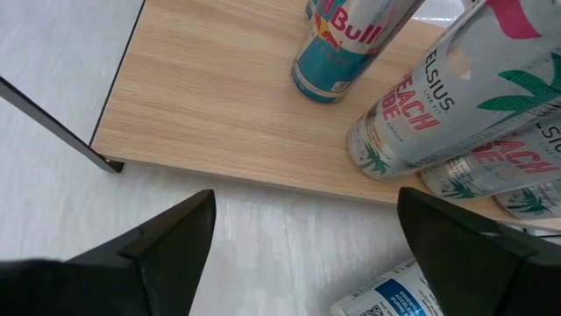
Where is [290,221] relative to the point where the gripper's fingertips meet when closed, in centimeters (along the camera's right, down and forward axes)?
(0.0, 3.7, 13.5)

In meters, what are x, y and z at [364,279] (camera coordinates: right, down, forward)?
(0.073, 0.105, 0.242)

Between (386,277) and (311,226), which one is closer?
(386,277)

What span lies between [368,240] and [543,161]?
0.465 feet

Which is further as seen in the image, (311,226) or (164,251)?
(311,226)

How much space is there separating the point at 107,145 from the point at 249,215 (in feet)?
0.386

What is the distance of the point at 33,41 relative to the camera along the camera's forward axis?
0.246m

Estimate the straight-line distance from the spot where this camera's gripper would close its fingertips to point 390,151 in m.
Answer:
0.095

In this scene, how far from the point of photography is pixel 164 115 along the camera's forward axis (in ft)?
0.665

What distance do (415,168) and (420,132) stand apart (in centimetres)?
4.4

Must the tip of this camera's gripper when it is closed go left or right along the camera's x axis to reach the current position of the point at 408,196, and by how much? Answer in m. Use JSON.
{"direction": "right", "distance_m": 0.035}

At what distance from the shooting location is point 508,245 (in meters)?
0.063

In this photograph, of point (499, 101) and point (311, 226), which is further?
point (311, 226)

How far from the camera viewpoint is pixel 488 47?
0.350ft

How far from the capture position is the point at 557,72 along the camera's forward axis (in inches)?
3.73

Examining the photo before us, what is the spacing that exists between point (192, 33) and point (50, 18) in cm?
14.3

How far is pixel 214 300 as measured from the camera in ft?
0.700

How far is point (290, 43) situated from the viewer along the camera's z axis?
246mm

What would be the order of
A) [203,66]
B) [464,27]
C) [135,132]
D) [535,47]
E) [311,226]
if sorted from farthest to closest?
1. [311,226]
2. [203,66]
3. [135,132]
4. [464,27]
5. [535,47]

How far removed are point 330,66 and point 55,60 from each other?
23.8 centimetres

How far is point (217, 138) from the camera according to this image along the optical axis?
206mm

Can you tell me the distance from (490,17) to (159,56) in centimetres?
20.5

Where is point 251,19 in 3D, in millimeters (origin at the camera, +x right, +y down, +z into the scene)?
(-24, -119, 245)

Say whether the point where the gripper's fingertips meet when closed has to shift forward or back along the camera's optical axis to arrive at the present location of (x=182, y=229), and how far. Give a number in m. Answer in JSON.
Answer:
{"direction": "back", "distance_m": 0.032}

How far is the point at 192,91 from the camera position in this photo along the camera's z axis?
0.213m

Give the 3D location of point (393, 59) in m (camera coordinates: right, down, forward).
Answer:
(0.108, -0.092, 0.266)

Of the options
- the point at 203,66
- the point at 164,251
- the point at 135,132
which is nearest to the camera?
the point at 164,251
